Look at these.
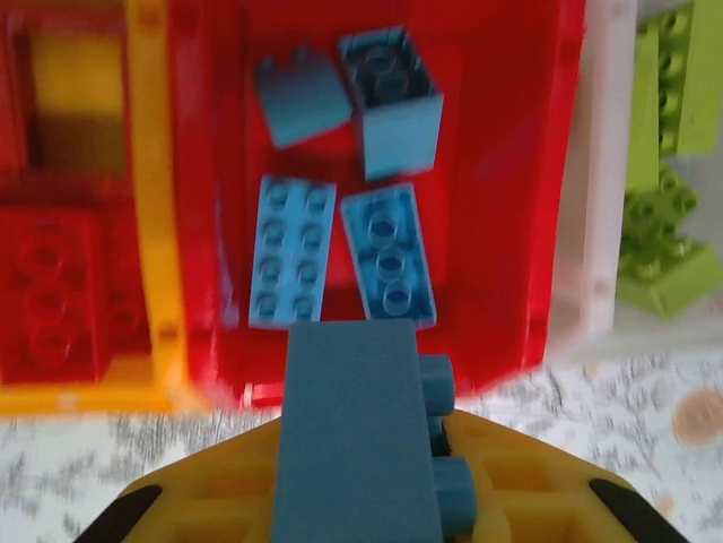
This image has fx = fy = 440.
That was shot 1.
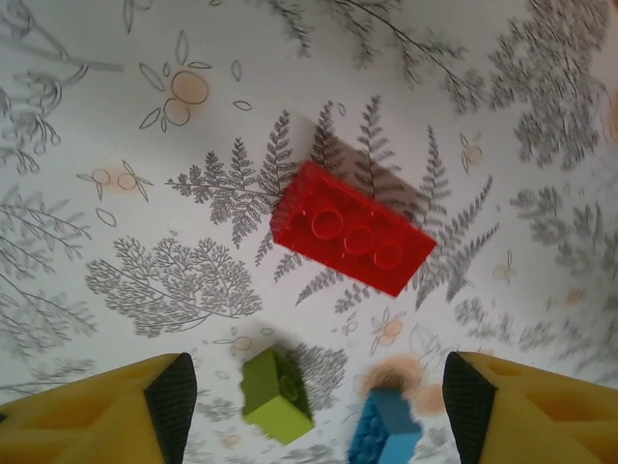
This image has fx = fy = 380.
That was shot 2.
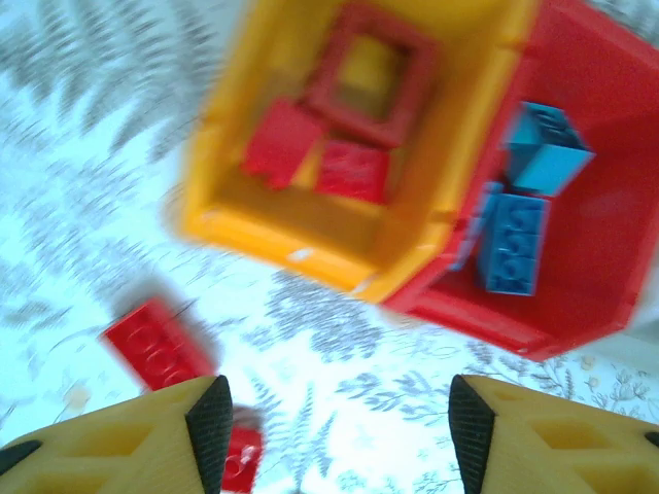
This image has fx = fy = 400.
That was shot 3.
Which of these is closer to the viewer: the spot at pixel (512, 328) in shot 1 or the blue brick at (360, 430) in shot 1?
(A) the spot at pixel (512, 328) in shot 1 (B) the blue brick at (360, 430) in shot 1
B

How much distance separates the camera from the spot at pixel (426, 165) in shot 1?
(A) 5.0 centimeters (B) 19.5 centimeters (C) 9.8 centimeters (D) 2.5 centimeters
B

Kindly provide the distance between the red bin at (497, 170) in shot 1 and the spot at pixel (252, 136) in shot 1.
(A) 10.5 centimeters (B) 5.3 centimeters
A

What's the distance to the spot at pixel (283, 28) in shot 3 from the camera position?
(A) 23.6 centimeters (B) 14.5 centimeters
A

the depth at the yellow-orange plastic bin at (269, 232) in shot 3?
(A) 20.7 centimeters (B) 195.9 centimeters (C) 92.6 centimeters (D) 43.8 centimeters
A

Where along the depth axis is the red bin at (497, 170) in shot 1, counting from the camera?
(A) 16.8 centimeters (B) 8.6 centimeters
A

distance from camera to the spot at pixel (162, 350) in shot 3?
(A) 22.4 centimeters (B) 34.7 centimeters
A

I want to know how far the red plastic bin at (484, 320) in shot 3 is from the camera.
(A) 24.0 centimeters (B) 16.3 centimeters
A

